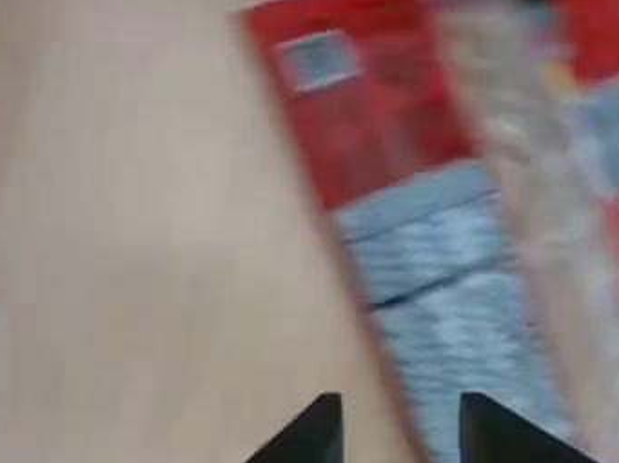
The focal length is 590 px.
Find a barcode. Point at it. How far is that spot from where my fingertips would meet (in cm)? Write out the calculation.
Where the fingertips would meet: at (409, 414), depth ≈ 10.9 cm
Barcode: at (316, 55), depth ≈ 14.0 cm
Forward = object depth − fingertip depth = 14.0 − 10.9 = 3.1 cm
Right of the fingertips ≈ -1.9 cm
Down from the fingertips ≈ -8.1 cm
Distance = √(forward² + right² + down²) = √(3.1² + (-1.9)² + (-8.1)²) = 8.9 cm
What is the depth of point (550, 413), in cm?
16.4
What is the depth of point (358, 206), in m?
0.14
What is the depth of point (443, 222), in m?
0.15
